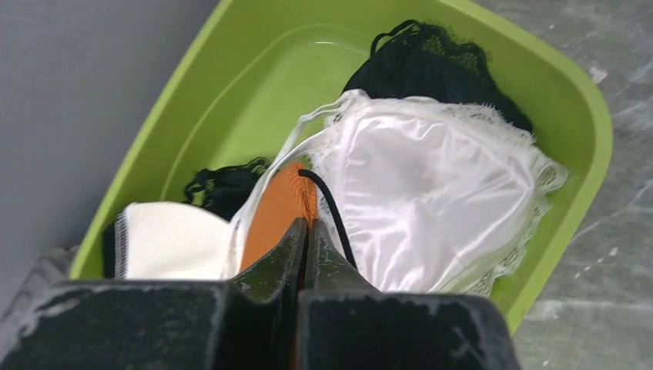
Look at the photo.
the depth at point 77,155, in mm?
About 321mm
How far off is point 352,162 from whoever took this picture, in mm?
About 234mm
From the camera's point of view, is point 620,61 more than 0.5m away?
No
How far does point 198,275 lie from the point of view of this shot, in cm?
About 25.6cm
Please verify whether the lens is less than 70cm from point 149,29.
Yes
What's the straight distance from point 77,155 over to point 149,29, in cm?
About 14.1cm
